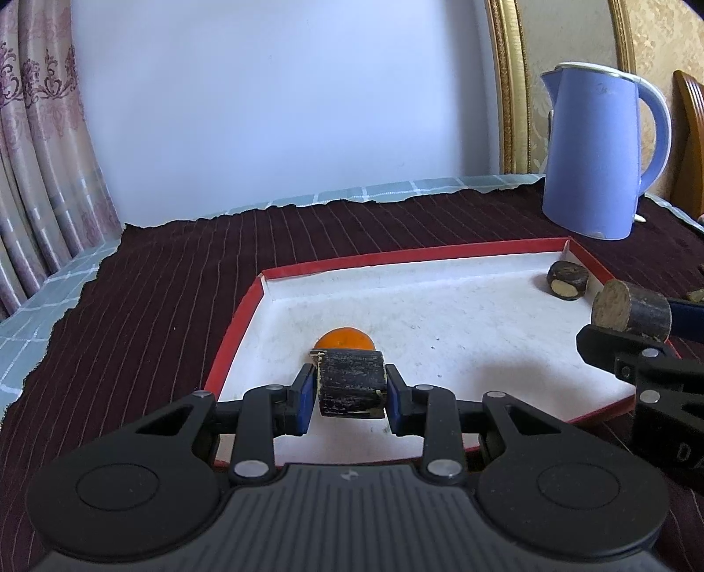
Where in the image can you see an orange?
(346, 340)

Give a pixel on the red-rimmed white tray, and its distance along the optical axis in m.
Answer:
[396,260], 0.300 m

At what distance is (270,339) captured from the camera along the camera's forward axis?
27.3 cm

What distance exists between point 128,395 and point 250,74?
2.624ft

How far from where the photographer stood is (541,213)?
42.2 centimetres

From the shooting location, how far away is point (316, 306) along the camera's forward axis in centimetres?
30.3

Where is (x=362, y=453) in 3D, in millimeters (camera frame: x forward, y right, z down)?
(179, 8, 95)

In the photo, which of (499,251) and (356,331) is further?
(499,251)

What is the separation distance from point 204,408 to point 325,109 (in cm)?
82.0

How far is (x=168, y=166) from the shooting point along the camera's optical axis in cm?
84.2

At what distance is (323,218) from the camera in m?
0.48

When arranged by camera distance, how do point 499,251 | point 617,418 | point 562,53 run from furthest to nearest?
point 562,53
point 499,251
point 617,418

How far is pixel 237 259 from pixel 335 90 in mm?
555

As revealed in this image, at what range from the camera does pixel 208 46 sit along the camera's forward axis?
638 millimetres

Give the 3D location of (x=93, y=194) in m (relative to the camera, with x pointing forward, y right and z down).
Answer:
(0.864, -0.906, -0.347)

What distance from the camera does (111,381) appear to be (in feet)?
0.82

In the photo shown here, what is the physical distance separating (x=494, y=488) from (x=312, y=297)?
0.27 meters

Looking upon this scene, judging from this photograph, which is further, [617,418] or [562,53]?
[562,53]

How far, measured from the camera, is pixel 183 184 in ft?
2.87
